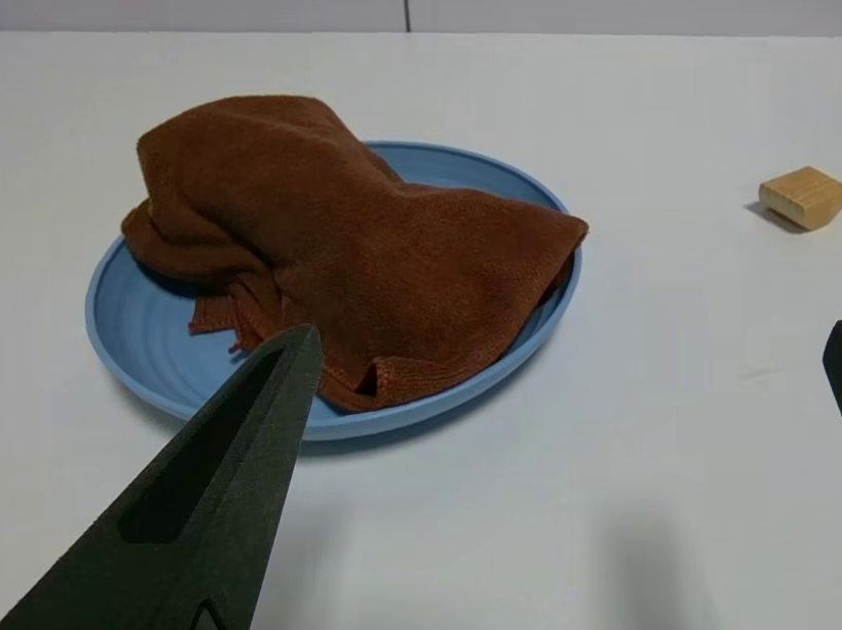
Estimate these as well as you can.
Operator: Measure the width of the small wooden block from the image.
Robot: 3.7 cm
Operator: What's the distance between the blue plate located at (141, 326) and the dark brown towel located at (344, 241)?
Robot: 9.9 cm
